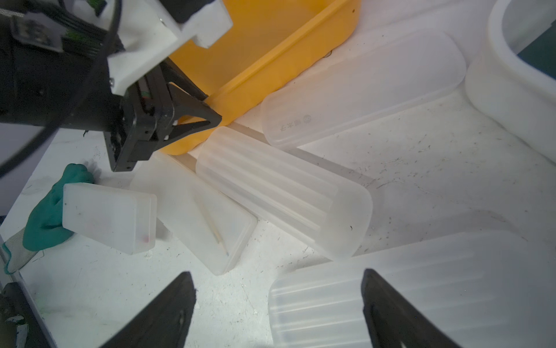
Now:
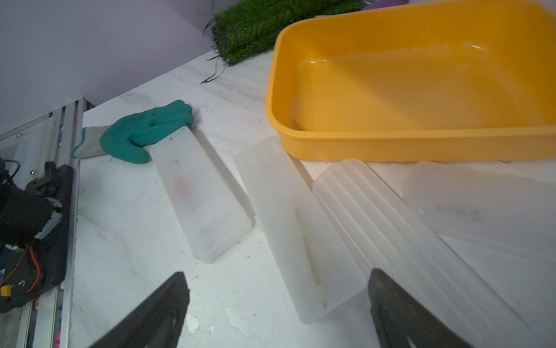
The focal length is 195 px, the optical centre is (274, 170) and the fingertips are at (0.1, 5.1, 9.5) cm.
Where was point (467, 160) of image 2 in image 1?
[300, 72]
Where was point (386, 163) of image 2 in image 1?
[245, 114]
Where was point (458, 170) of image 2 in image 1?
[296, 85]
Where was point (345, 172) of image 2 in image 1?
[217, 142]
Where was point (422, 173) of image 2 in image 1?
[272, 104]
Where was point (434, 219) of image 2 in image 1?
[291, 137]
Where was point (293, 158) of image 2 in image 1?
[176, 156]
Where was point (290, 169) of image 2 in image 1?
[176, 167]
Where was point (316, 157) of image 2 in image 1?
[192, 144]
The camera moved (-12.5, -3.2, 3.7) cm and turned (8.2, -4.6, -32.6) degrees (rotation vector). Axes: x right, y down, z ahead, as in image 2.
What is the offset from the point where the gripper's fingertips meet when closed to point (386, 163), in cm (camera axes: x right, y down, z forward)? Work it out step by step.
Same point in image 1: (245, 114)
Lens distortion: small
With the camera's turn undone = (245, 114) rotated by (-8.2, 4.6, 32.6) degrees = (287, 140)
Shift in x = 287 - 386 = -99 px
Pixels from centre = 287 - 274 = 13 px
Depth = (focal length * move right - pixels from centre * move ahead) / shift = (195 * (-12.5) - 13 * 3.7) / (-99) = (-2437.5 - 48.1) / (-99) = -2485.6 / (-99) = 25.1 cm
Right of the camera = (x - centre x) * depth / focal length = (386 - 274) * 25.1 / 195 = 14.4 cm
Down from the camera = (y - centre y) * depth / focal length = (163 - 170) * 25.1 / 195 = -0.9 cm
Offset = (right, down, depth) - fingertips = (14.4, -0.9, 25.1) - (0.1, 5.1, 9.5) = (14.3, -6.0, 15.6) cm
Would closing now pinch that exact spot? no
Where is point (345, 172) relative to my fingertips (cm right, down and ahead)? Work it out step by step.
Same point in image 1: (217, 142)
Lens distortion: small
With the camera's turn undone = (217, 142) rotated by (-8.2, 4.6, 32.6) degrees = (249, 148)
Shift in x = 249 - 345 = -96 px
Pixels from centre = 249 - 274 = -25 px
Depth = (focal length * move right - pixels from centre * move ahead) / shift = (195 * (-12.5) - (-25) * 3.7) / (-96) = (-2437.5 - (-92.5)) / (-96) = -2345 / (-96) = 24.4 cm
Right of the camera = (x - centre x) * depth / focal length = (345 - 274) * 24.4 / 195 = 8.9 cm
Down from the camera = (y - centre y) * depth / focal length = (172 - 170) * 24.4 / 195 = 0.3 cm
Offset = (right, down, depth) - fingertips = (8.9, 0.3, 24.4) - (0.1, 5.1, 9.5) = (8.8, -4.8, 14.9) cm
Would closing now pinch that exact spot? no
